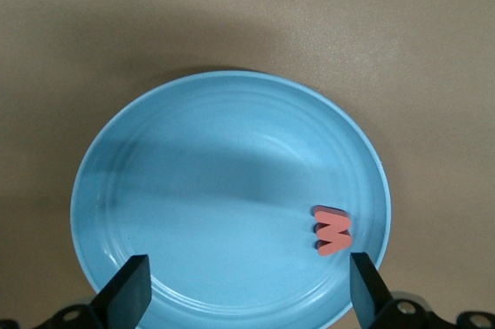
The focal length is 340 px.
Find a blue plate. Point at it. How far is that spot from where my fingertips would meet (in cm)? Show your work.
Where the fingertips would meet: at (250, 257), depth ≈ 16.4 cm
Blue plate: at (167, 187), depth ≈ 22.3 cm
Forward = object depth − fingertip depth = 22.3 − 16.4 = 5.9 cm
Right of the fingertips ≈ -5.9 cm
Down from the fingertips ≈ -2.5 cm
Total distance = √(forward² + right² + down²) = √(5.9² + (-5.9)² + (-2.5)²) = 8.7 cm
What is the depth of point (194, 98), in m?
0.202
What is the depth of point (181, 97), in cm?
19.9
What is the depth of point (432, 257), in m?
0.256
